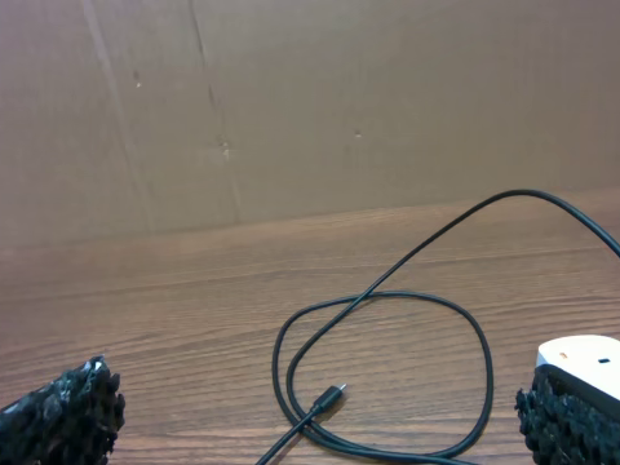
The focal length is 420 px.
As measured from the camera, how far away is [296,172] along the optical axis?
62.1 cm

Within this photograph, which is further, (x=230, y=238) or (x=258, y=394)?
(x=230, y=238)

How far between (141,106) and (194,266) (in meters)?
0.24

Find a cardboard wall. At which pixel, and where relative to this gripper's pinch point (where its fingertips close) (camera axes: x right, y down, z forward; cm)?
(308,103), offset (-0.6, -21.2, 48.4)

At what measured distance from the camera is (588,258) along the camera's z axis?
434 mm

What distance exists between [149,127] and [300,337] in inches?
15.61

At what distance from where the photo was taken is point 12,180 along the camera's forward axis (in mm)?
659

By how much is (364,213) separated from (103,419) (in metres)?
0.55

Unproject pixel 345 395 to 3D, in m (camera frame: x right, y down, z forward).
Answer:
(0.028, 0.127, 0.325)

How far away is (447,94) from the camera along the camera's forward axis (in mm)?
559

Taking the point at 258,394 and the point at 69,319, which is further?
the point at 69,319

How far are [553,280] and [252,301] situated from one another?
314 mm

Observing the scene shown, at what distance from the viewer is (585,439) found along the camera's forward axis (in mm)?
73

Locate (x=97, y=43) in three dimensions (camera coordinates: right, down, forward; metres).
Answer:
(-0.283, -0.253, 0.567)

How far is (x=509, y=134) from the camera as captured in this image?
1.886 feet

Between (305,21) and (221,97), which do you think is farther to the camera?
(221,97)

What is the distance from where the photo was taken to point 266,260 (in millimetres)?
541

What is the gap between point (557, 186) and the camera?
59.9 cm
